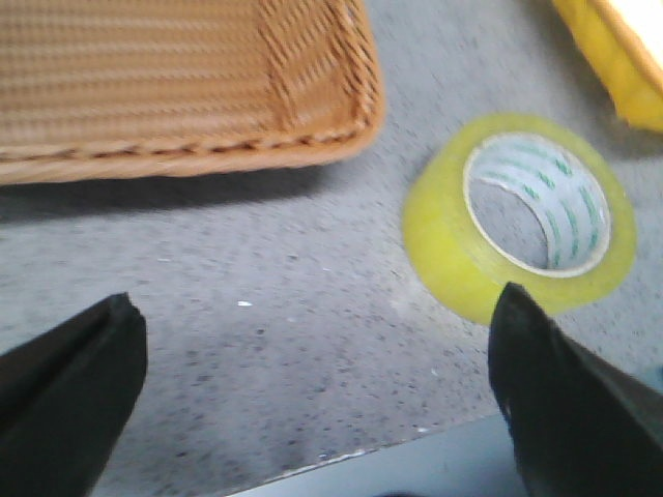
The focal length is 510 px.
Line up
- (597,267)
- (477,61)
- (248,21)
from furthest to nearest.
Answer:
(477,61)
(248,21)
(597,267)

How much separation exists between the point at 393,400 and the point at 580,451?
0.578ft

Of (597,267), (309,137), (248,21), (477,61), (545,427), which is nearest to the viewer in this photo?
(545,427)

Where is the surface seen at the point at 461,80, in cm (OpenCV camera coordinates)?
(8.7, -9.8, 34.4)

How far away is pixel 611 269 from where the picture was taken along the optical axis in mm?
246

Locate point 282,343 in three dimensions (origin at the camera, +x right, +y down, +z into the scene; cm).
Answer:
(-2.4, 5.6, 24.3)

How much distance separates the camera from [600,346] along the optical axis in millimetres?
283

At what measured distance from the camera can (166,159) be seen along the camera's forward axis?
0.196m

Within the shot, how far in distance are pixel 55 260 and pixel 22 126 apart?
0.067 meters

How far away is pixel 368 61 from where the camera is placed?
24.1cm

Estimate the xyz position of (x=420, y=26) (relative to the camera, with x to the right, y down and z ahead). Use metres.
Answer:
(0.061, -0.139, 0.356)

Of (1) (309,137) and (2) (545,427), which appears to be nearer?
(2) (545,427)

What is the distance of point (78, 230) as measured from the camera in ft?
0.794

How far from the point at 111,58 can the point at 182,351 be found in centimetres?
16.1

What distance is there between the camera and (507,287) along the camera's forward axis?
0.101 metres

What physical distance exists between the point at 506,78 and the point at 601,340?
0.182 meters

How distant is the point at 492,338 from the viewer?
102mm

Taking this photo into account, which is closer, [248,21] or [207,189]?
[207,189]

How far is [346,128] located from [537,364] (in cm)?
15.4

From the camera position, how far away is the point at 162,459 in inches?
8.37

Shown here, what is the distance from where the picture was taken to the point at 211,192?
266 millimetres

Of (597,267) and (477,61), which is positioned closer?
(597,267)

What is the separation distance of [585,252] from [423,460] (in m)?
0.131
